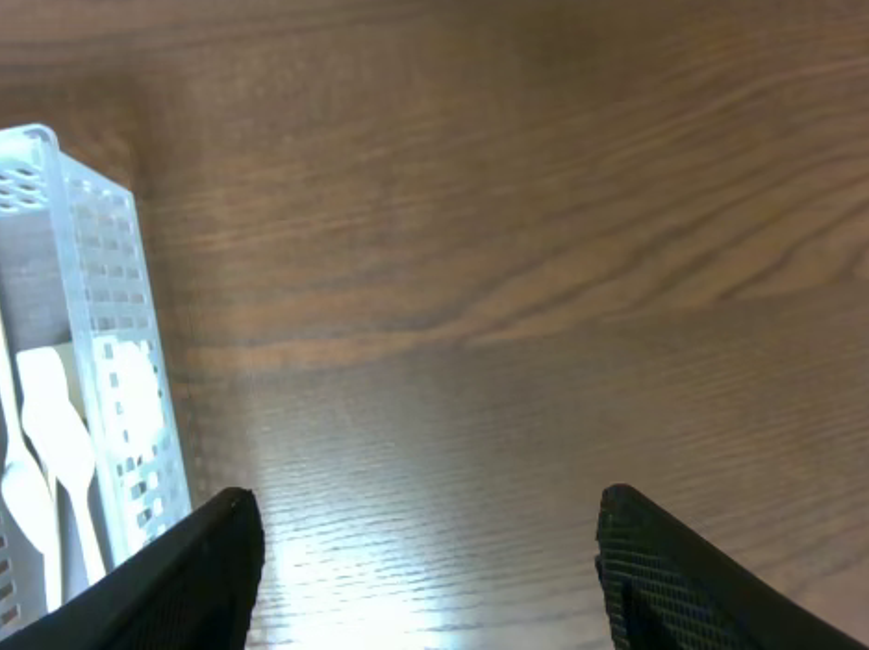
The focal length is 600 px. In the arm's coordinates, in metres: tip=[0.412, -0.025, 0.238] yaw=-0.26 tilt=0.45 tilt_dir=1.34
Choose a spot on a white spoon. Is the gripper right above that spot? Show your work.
White spoon: at (26, 499)
Spot straight below the gripper: (427, 385)
Error right in the image ≈ -0.226 m
Error up in the image ≈ -0.064 m
Image right, in the arm's axes = (cos(yaw), sin(yaw)) = (cos(-0.26), sin(-0.26)) = (0.966, -0.257)
Image up, in the arm's axes = (-sin(yaw), cos(yaw)) = (0.257, 0.966)
Move = error right × image right + error up × image up = -0.226 × (0.966, -0.257) + (-0.064) × (0.257, 0.966) = (-0.235, -0.004) m
New position = tip + move = (0.412, -0.025) + (-0.235, -0.004) = (0.177, -0.029) m
Distance to move = √((-0.235)² + (-0.004)²) = 0.235 m
Lined up (within 0.02 m)? 0.235 ≥ 0.02, so no
